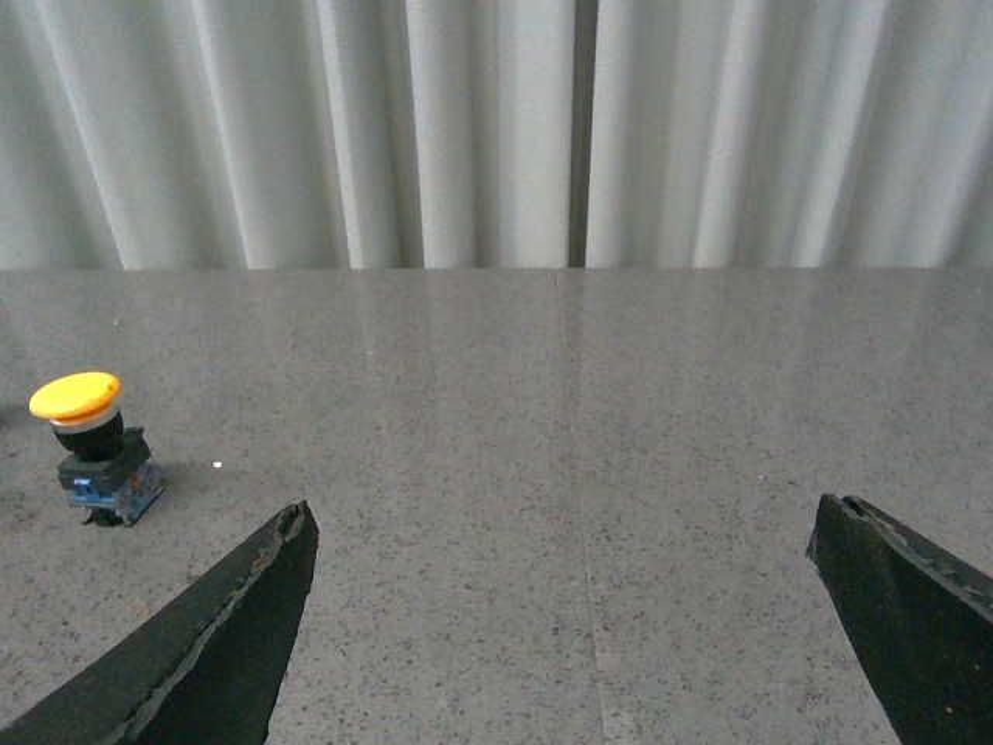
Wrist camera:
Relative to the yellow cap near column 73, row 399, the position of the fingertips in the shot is lower.
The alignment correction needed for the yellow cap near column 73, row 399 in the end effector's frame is 0.214 m left and 0.087 m down.
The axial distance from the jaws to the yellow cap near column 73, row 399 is 0.176 m.
